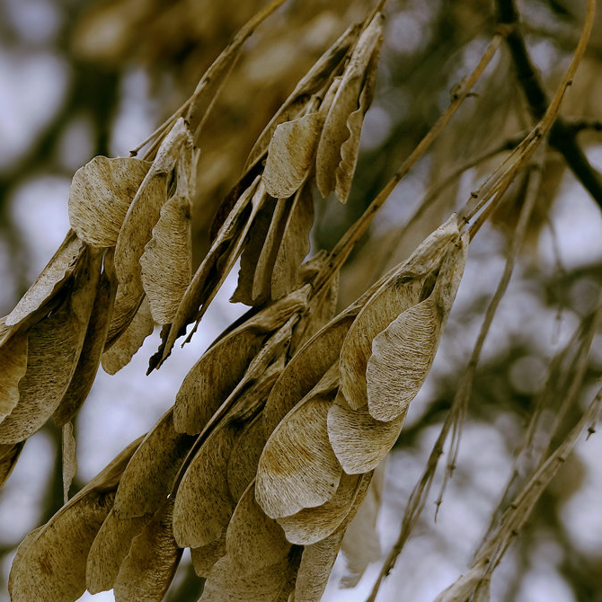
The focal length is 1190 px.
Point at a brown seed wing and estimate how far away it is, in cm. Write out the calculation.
Position in the image: (412, 342)
Opposite edges: (373, 416), (464, 242)
Size in pixels = sqrt((464 - 373)^2 + (416 - 242)^2) = 196 px
Physical size: about 2.9 cm
Depth = focal length * physical size / size in pixels = 1190 * 2.9 / 196 = 17.6 cm
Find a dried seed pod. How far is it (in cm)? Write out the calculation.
Position in the image: (147, 220)
Opposite edges: (110, 337), (183, 119)
Size in pixels = sqrt((183 - 110)^2 + (337 - 119)^2) = 230 px
Physical size: about 3.8 cm
Depth = focal length * physical size / size in pixels = 1190 * 3.8 / 230 = 19.7 cm
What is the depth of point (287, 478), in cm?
17.6
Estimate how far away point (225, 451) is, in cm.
18.9
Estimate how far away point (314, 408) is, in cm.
18.1
